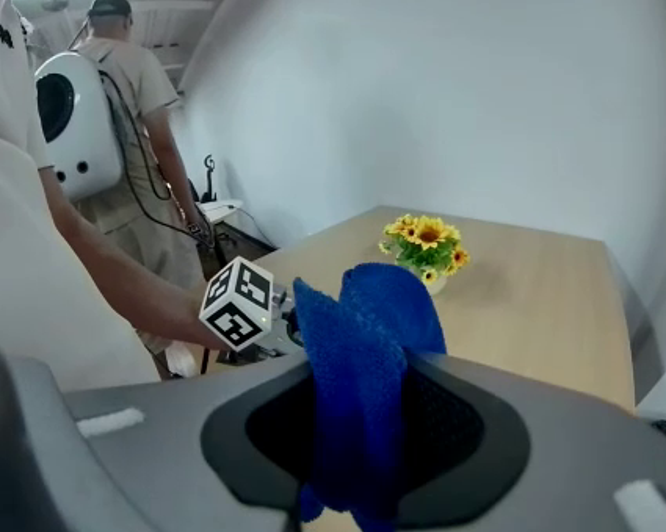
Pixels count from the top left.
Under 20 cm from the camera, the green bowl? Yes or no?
I'd need a view that shows the green bowl, and this one doesn't.
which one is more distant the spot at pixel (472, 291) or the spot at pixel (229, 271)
The spot at pixel (472, 291) is more distant.
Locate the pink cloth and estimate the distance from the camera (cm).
I can't answer that: there isn't a pink cloth in the photo.
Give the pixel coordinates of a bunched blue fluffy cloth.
(353, 373)
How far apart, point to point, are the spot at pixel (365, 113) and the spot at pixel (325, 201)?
~66.0 cm
